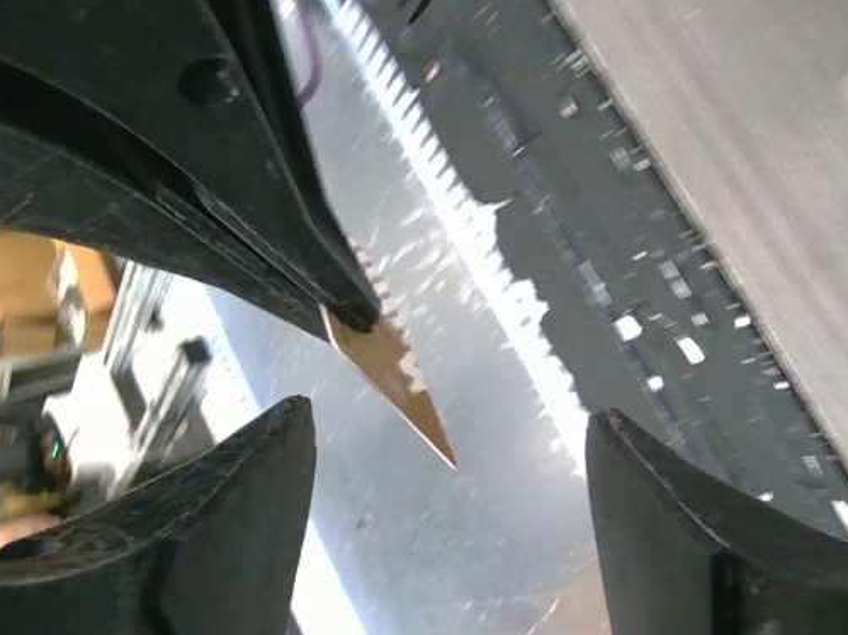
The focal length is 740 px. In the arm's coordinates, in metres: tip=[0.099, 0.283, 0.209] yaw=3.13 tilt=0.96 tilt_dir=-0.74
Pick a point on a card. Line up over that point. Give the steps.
Card: pixel (400, 381)
Going straight down, the gripper lands at: (833, 266)
Gap right in the picture ≈ -0.023 m
Gap up in the picture ≈ -0.002 m
Picture right, in the arm's axes = (cos(yaw), sin(yaw)) = (cos(3.13), sin(3.13)) = (-1.000, 0.012)
Picture up, in the arm's axes = (-sin(yaw), cos(yaw)) = (-0.012, -1.000)
Move = gap right · picture right + gap up · picture up = -0.023 · (-1.000, 0.012) + (-0.002) · (-0.012, -1.000) = (0.023, 0.002) m
Goal = tip + move = (0.099, 0.283) + (0.023, 0.002) = (0.122, 0.285) m
Length of the move = √(0.023² + 0.002²) = 0.023 m
Lined up before the move (within 0.02 m)? 0.023 ≥ 0.02, so no
